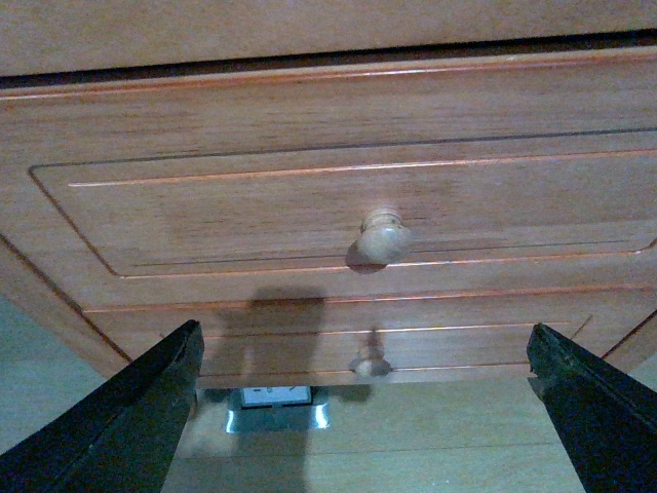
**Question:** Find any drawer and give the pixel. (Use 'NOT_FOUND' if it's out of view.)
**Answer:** [308, 195]

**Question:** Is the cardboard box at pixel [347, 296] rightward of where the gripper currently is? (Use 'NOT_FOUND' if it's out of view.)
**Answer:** NOT_FOUND

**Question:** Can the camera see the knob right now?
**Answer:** Yes

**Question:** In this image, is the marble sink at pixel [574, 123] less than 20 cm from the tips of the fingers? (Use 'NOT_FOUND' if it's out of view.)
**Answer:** NOT_FOUND

